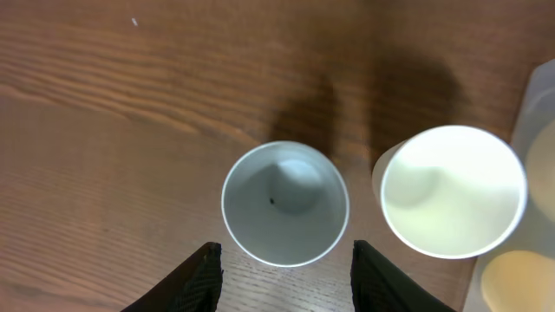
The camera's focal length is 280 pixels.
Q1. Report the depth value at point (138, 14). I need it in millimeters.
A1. It's about 266 mm away.

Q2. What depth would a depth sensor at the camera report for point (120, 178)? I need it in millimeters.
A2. 273 mm.

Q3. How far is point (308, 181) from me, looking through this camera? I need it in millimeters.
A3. Its depth is about 250 mm.

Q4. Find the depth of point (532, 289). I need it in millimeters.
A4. I'd estimate 192 mm.

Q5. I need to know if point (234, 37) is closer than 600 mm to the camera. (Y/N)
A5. Y

